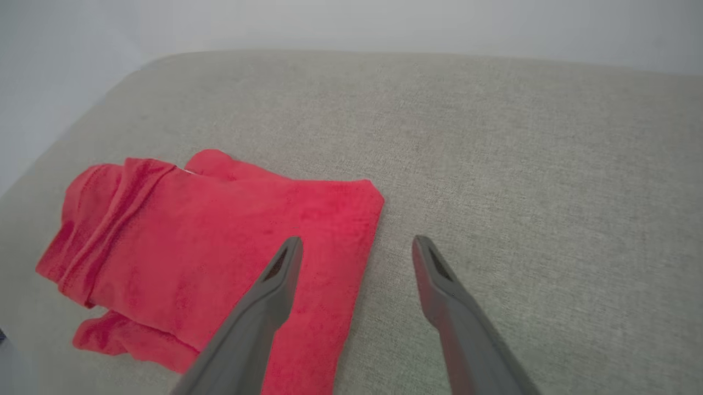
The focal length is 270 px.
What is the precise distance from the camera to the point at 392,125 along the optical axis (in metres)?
0.255

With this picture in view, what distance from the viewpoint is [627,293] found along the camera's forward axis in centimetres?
14.6

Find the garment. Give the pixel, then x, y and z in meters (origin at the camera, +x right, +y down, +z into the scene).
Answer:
(208,253), at (-0.089, 0.037, 0.170)

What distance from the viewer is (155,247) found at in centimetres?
18.2

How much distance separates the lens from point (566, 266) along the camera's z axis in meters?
0.160

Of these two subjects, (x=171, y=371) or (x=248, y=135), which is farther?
(x=248, y=135)

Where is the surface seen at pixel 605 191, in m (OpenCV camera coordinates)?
(0.175, -0.003, 0.180)

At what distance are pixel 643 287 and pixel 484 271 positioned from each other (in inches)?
3.38

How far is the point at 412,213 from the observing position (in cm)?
20.0

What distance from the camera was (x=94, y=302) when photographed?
0.592 ft

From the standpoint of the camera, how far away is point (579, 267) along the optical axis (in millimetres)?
158

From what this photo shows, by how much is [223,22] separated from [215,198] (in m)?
0.616

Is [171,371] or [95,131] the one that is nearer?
[171,371]

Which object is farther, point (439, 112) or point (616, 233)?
point (439, 112)

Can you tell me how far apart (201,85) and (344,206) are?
0.350m

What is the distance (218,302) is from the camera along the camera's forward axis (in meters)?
0.160

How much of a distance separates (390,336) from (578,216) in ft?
0.475

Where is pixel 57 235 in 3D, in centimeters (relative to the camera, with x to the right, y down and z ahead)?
(-20.7, 2.8, 18.3)
